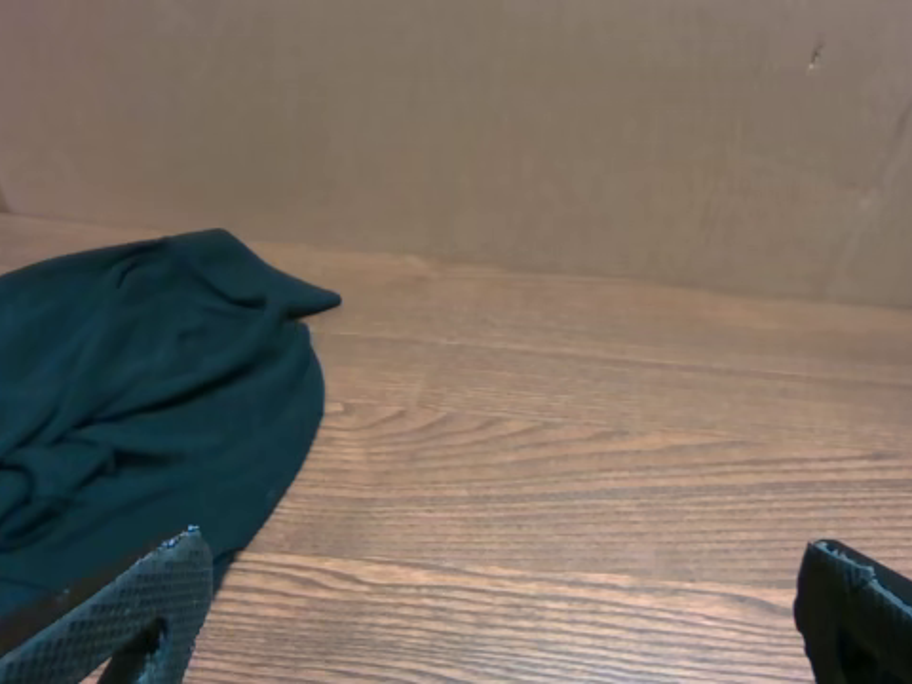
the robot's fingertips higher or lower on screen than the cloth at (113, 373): lower
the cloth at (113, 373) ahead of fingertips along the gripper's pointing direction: 10 in
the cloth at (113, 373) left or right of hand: left
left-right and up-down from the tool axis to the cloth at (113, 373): 10 in to the left / 4 in down
